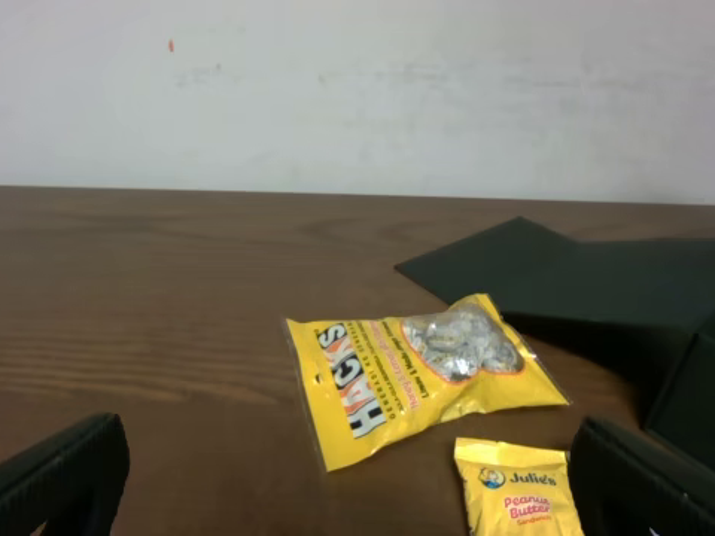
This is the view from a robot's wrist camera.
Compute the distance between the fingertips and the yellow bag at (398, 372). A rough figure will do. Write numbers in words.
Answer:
Twenty-one centimetres.
